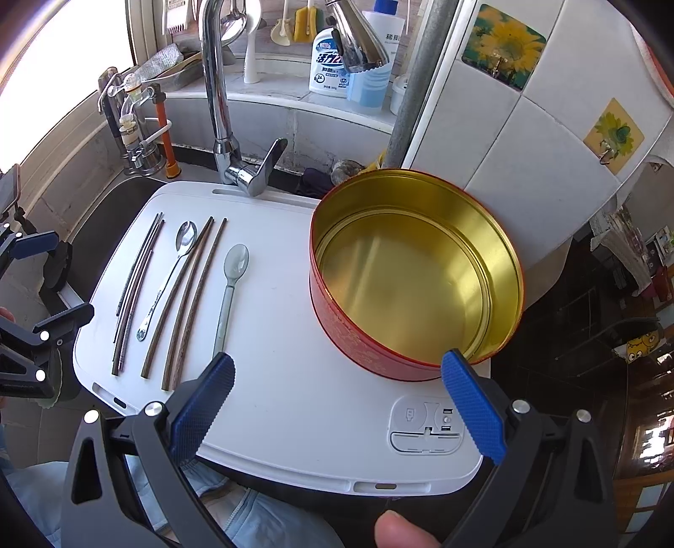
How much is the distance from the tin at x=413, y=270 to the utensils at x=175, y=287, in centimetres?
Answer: 32.3 centimetres
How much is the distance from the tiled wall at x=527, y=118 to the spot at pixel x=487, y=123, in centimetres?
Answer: 5.4 centimetres
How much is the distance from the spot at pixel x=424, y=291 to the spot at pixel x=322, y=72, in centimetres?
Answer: 39.8 centimetres
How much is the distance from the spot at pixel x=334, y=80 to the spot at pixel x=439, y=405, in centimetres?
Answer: 51.6 centimetres
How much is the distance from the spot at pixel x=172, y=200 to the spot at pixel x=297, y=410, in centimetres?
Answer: 38.8 centimetres
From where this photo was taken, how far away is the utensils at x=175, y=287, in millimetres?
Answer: 288 millimetres or so.
